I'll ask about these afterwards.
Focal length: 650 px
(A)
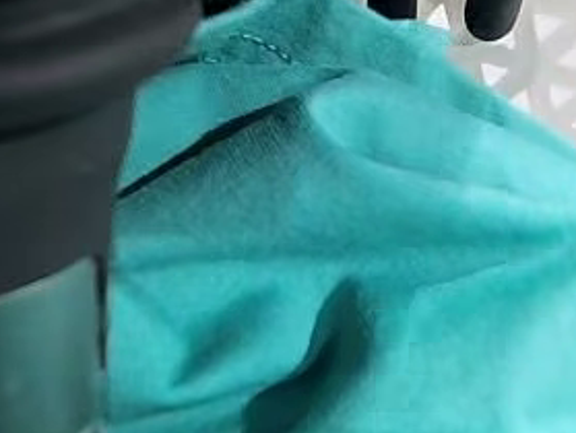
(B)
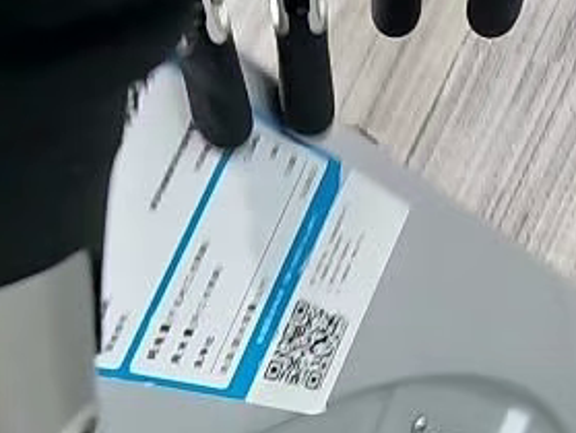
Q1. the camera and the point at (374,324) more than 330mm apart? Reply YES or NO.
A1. NO

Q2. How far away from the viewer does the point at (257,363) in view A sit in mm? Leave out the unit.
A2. 81

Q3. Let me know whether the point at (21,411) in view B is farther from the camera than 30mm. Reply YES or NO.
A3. YES

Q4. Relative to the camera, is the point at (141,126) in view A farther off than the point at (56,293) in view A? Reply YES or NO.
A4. YES

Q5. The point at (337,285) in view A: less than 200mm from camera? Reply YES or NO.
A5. YES

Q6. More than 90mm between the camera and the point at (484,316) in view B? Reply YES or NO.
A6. YES

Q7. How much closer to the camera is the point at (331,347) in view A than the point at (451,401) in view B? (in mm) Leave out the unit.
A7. 128

